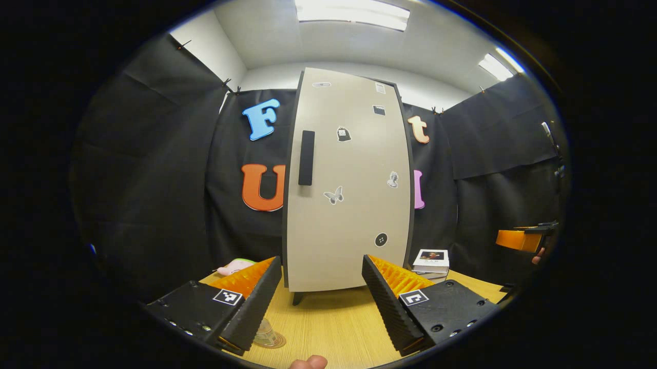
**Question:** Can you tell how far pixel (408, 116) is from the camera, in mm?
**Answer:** 1049 millimetres

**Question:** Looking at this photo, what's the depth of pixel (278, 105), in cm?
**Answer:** 97.1 centimetres

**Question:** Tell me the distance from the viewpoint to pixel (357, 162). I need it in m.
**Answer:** 0.419 metres

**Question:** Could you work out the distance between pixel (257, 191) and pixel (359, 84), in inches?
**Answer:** 29.8 inches

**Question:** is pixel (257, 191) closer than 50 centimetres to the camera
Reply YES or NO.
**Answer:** NO

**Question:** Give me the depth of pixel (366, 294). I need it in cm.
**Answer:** 47.5 centimetres

